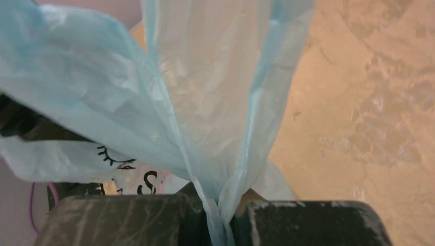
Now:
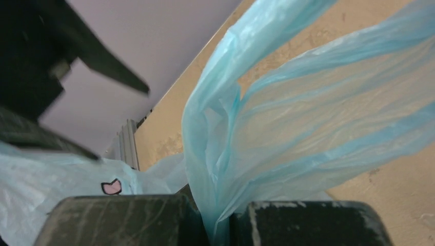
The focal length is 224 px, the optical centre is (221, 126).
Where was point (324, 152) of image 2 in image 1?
[266, 99]
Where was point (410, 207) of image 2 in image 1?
[314, 135]
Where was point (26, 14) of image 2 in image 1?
moved
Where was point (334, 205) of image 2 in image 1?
on the gripper
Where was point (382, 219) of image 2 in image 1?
[298, 143]
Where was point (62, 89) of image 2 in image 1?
moved
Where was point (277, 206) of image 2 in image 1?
on the gripper
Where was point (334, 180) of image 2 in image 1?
[271, 119]
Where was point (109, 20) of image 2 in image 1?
out of view
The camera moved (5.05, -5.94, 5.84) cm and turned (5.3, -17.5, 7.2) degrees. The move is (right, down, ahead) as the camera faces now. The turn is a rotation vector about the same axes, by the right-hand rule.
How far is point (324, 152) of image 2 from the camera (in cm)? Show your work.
Same point in image 1: (266, 99)
Lens distortion: small
Without the rotation = (266, 99) rotated by (-5.3, 17.5, -7.2) degrees = (340, 107)
Shift in y = 107 − 152 = -45 px
Pixels from centre = 107 − 126 = -19 px
Depth = (focal length × move down − pixels from centre × move ahead) ÷ shift = (224 × (-5.94) − (-19) × 5.84) ÷ (-45) = (-1330.56 − (-110.96)) ÷ (-45) = -1219.6 ÷ (-45) = 27.1 cm
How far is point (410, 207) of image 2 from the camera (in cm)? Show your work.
Same point in image 1: (314, 135)
Lens distortion: small
Without the rotation = (314, 135) rotated by (-5.3, 17.5, -7.2) degrees = (412, 141)
Shift in y = 141 − 207 = -66 px
Pixels from centre = 141 − 126 = 15 px
Depth = (focal length × move down − pixels from centre × move ahead) ÷ shift = (224 × (-5.94) − 15 × 5.84) ÷ (-66) = (-1330.56 − 87.6) ÷ (-66) = -1418.16 ÷ (-66) = 21.5 cm
